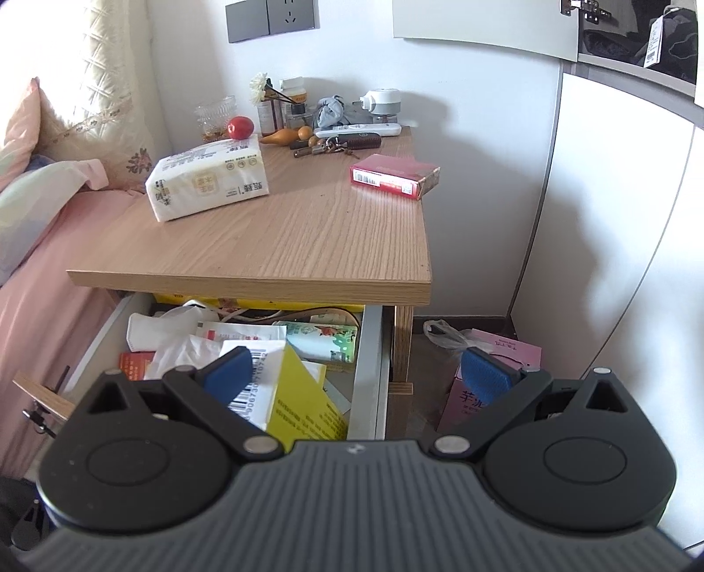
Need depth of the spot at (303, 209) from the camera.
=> About 12.3 in.
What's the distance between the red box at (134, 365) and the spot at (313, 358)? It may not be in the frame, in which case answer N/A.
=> About 8.3 in.
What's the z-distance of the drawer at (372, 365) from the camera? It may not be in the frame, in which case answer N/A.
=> About 10.0 in.
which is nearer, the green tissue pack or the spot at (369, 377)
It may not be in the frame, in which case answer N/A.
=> The spot at (369, 377).
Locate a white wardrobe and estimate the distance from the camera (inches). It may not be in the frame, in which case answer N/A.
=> (616, 220), 14.0 in
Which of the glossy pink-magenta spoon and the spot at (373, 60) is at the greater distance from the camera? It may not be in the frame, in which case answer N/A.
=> N/A
